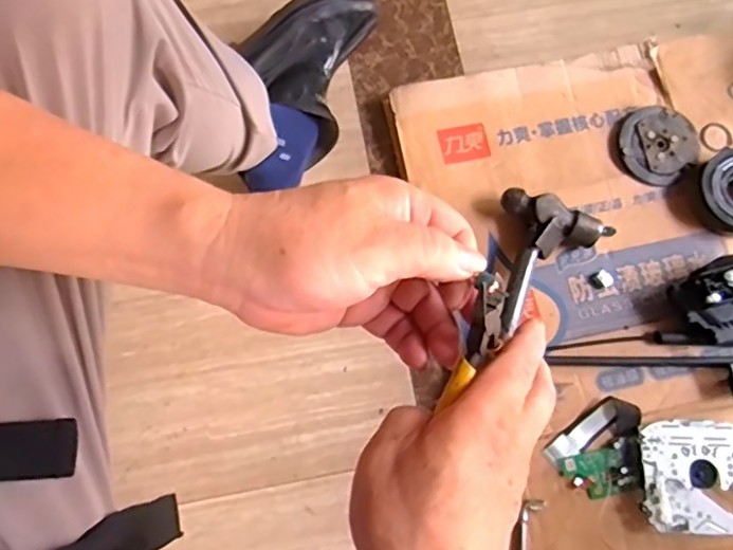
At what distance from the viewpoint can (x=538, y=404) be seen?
0.29 metres

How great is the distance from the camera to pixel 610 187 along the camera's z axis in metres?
0.77

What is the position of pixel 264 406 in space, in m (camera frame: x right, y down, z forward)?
(-0.119, 0.154, 0.715)

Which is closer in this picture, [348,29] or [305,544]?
[305,544]

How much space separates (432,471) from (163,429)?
0.54m

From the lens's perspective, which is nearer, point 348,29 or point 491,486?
point 491,486

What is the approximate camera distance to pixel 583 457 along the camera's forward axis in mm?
677

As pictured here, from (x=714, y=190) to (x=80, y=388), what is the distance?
710mm

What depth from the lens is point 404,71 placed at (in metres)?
0.82

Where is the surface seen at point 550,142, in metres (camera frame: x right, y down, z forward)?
(0.235, -0.170, 0.780)

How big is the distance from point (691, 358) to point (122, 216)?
26.20 inches

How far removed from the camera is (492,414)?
0.26 metres

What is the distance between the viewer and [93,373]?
0.35 m

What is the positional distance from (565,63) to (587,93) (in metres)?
0.05

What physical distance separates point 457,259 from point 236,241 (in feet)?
0.32

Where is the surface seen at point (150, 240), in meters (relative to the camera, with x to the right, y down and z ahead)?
(-0.091, -0.014, 0.256)

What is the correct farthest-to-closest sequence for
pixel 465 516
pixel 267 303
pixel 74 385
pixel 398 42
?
pixel 398 42 → pixel 74 385 → pixel 267 303 → pixel 465 516

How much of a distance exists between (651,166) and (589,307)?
7.83 inches

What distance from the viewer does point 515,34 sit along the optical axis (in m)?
0.84

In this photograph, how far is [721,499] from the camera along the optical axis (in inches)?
25.31

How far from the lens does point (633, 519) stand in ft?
2.15

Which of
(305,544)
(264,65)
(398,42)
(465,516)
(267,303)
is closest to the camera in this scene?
(465,516)

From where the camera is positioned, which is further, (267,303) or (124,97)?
(124,97)
